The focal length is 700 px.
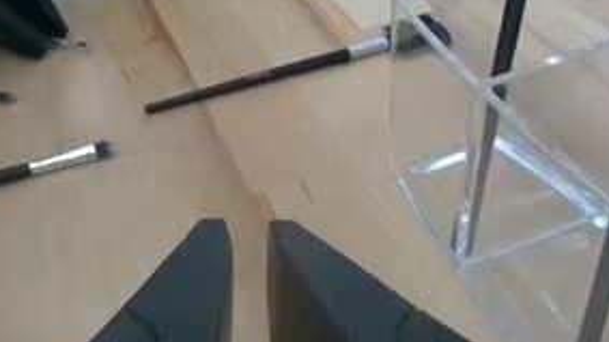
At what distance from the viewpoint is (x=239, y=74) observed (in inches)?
13.80

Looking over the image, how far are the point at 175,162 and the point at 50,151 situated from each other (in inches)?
2.48

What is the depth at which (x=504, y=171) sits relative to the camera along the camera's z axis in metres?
0.291

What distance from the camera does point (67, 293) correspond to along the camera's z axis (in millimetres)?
251

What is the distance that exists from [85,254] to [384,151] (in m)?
0.130

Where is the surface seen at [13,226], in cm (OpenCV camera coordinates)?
(-12.1, 2.4, 27.7)

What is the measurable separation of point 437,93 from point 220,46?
11.6 centimetres

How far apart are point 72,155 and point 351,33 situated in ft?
0.521

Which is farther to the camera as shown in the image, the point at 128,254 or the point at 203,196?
the point at 203,196

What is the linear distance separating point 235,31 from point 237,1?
33 millimetres

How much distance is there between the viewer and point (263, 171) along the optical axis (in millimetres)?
296

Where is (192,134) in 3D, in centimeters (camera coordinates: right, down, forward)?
(-5.2, -1.7, 31.6)

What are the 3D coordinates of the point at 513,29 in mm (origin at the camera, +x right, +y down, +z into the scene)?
(69, -48, 247)

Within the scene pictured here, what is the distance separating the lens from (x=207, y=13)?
0.397m

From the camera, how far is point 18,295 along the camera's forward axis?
25.0cm

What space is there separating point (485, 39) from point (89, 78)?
20.2 centimetres

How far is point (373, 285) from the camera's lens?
0.085 meters

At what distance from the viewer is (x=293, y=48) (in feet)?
1.194

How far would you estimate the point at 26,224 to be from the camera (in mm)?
277
